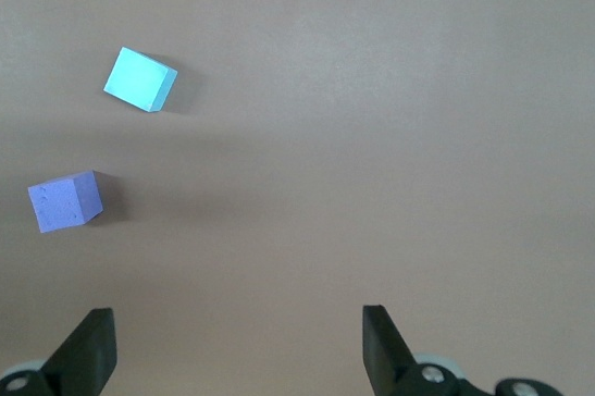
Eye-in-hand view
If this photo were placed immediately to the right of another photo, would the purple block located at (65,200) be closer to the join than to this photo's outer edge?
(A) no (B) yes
B
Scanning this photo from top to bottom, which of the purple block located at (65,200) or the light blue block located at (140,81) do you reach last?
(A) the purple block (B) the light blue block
A
